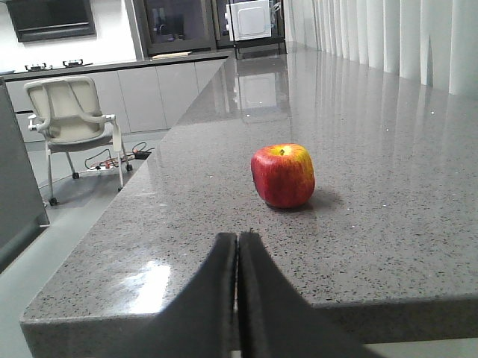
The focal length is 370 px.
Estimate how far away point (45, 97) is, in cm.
243.4
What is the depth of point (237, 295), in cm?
10.1
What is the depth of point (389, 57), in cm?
126.4
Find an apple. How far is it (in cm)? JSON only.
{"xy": [281, 167], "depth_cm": 38.7}
